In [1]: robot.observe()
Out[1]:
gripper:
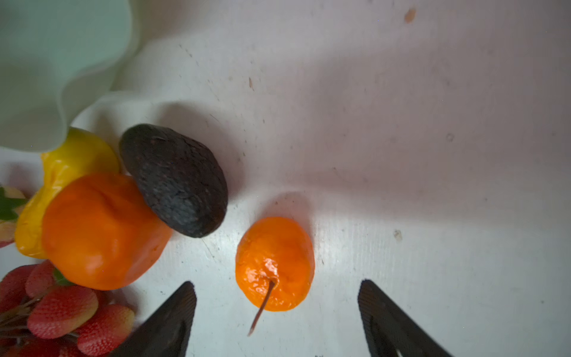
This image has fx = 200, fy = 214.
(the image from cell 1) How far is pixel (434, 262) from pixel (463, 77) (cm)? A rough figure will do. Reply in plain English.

The Euclidean distance from pixel (434, 262) to pixel (463, 77) measures 12 centimetres.

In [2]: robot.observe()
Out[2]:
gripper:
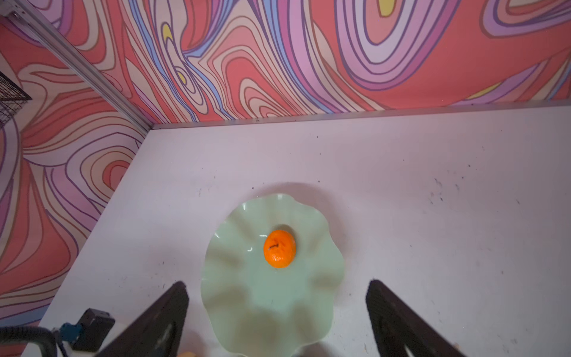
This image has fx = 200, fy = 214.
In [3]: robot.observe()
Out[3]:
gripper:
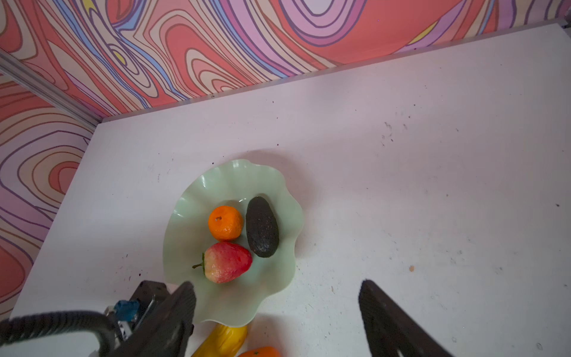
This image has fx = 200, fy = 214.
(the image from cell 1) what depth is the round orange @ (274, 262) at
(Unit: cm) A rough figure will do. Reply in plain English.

The distance between the lens and the round orange @ (274, 262) is 13 centimetres.

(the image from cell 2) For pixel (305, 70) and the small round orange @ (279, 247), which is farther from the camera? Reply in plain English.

Given pixel (305, 70) and the small round orange @ (279, 247), the farther one from the lens is pixel (305, 70).

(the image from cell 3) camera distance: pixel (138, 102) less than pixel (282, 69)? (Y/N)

N

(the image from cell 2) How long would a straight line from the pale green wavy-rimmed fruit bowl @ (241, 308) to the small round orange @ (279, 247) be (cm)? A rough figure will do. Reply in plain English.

Taking depth into account, the pale green wavy-rimmed fruit bowl @ (241, 308) and the small round orange @ (279, 247) are 11 centimetres apart.

